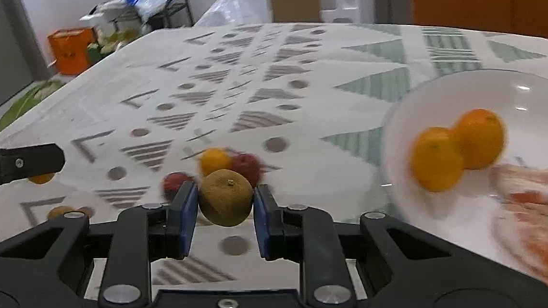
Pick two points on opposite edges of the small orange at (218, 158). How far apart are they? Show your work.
Real size ≈ 2.4 cm
Endpoints: (199, 164), (230, 155)
Size in pixels = sqrt((230 - 199)^2 + (164 - 155)^2) = 32 px
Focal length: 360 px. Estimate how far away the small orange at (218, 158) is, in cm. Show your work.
Distance from the camera = focal length * real size / size in pixels = 360 * 2.4 / 32 = 27.0 cm
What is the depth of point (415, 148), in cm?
20.0
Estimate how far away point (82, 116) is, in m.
0.391
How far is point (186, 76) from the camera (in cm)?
42.5
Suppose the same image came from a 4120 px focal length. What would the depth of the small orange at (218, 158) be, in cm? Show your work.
Distance from the camera = focal length * real size / size in pixels = 4120 * 2.4 / 32 = 309.0 cm
